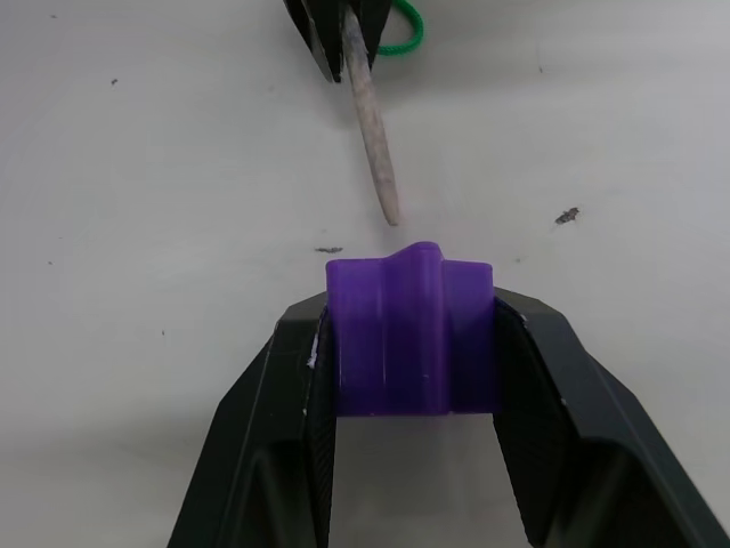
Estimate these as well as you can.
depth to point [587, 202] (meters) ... 0.12
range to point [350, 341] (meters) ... 0.08
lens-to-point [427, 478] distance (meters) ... 0.09
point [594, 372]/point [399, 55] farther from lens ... point [399, 55]
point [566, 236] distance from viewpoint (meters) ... 0.12
